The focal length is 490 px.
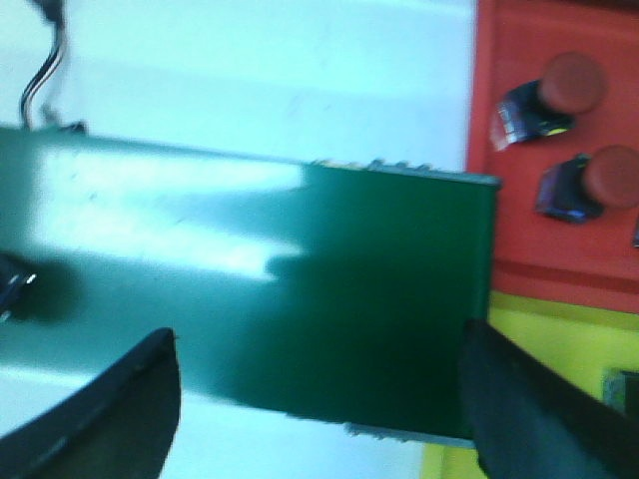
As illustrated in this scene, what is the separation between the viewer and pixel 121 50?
1.188 ft

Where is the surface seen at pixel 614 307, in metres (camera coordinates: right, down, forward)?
(0.193, 0.052, 0.321)

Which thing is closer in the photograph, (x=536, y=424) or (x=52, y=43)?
(x=536, y=424)

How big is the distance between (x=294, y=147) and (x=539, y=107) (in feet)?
0.539

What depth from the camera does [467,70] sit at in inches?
14.51

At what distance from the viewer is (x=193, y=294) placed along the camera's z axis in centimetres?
28.0

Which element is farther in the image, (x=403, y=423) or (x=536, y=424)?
(x=403, y=423)

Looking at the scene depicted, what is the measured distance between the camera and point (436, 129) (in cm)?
36.2

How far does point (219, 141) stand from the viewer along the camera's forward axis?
35.7cm

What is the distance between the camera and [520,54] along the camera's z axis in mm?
368

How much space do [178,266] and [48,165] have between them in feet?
0.308

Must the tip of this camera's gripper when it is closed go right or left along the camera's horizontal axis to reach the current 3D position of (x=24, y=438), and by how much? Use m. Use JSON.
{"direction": "left", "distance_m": 0.045}

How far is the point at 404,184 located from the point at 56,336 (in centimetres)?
21.5

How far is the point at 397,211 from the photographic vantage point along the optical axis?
287 mm

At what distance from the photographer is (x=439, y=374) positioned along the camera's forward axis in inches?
11.05

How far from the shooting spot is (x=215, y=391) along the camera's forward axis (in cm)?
27.7

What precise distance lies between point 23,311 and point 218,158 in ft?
0.452

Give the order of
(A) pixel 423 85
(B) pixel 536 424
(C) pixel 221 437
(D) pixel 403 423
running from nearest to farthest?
(B) pixel 536 424, (D) pixel 403 423, (C) pixel 221 437, (A) pixel 423 85

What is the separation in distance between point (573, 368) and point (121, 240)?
31.2 cm

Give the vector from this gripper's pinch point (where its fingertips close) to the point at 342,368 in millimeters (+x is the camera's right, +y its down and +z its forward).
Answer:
(12, 48, 163)

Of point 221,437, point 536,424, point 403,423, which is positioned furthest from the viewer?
point 221,437

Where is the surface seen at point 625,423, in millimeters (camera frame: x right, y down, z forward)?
(46, 29, 73)

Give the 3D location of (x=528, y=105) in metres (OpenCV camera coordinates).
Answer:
(0.138, -0.080, 0.322)

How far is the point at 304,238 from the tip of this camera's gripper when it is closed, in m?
0.170

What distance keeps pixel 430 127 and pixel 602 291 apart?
159mm

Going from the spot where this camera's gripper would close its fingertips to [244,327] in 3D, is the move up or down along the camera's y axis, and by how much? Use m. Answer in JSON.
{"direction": "down", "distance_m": 0.025}
